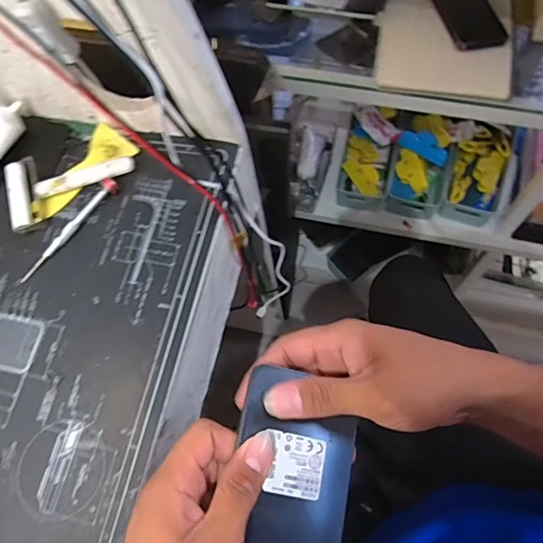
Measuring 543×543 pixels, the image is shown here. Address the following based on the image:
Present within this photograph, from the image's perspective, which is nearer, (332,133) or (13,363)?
(13,363)

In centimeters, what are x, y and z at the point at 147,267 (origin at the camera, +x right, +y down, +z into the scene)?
(-11.4, -0.4, 43.1)

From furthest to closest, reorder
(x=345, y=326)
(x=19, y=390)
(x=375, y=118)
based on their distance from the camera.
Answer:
(x=375, y=118) > (x=19, y=390) > (x=345, y=326)

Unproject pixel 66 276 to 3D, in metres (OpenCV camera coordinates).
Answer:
(-0.189, 0.005, 0.432)

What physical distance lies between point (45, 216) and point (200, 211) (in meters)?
0.152

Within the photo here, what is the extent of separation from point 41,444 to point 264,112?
48.9cm

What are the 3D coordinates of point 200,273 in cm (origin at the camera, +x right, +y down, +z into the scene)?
(-6.4, 0.2, 42.6)

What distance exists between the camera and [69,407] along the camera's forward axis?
0.387 metres

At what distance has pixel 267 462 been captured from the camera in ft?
0.894

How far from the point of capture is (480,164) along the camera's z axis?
92.0 centimetres

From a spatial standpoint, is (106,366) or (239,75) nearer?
(106,366)

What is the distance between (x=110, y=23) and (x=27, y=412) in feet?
1.049

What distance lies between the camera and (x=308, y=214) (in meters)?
0.973

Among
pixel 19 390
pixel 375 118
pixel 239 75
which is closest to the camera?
pixel 19 390

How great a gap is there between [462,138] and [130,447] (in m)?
0.830

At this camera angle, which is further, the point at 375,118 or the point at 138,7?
the point at 375,118

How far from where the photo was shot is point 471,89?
0.659m

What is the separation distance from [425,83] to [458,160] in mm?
338

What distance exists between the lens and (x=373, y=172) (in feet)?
3.003

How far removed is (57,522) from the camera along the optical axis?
35.2 centimetres

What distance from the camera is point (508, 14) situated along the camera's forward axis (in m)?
0.680

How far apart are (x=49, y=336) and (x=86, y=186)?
150 mm

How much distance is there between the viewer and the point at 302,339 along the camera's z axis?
12.02 inches
